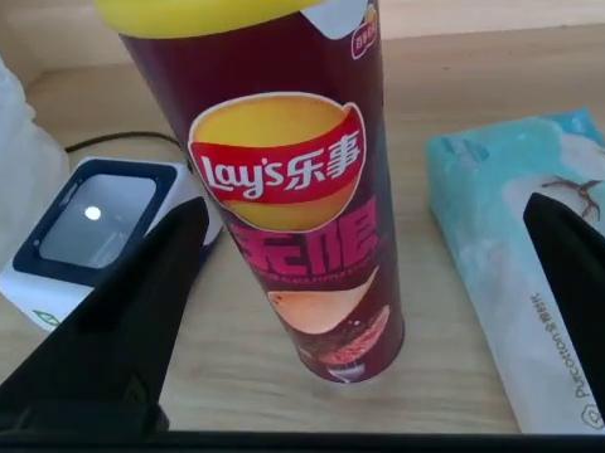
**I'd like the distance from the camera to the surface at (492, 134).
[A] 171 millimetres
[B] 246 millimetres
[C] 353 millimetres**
B

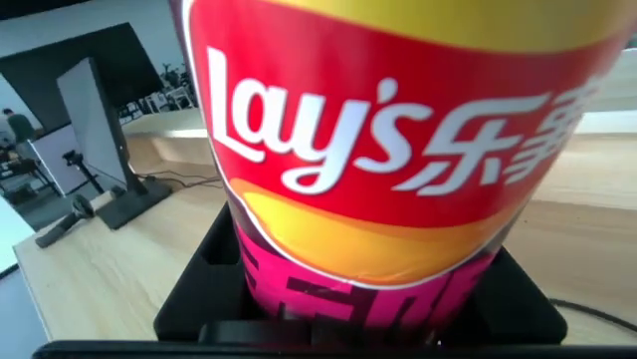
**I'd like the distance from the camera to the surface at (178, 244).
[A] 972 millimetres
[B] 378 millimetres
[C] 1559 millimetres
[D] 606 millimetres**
D

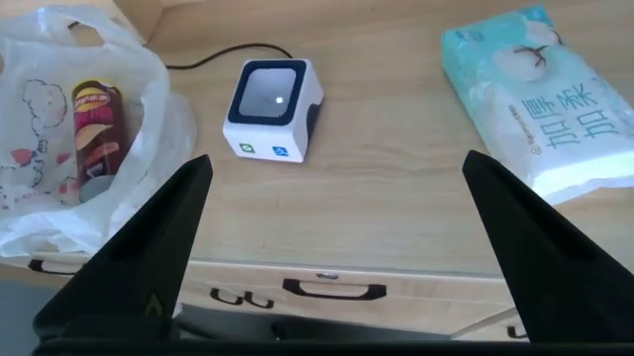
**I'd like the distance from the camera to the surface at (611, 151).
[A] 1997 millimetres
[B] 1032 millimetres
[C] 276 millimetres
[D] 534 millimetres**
C

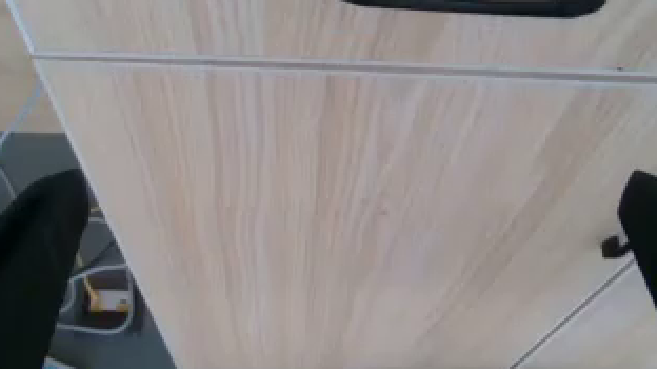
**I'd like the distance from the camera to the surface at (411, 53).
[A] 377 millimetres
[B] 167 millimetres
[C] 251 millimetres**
A

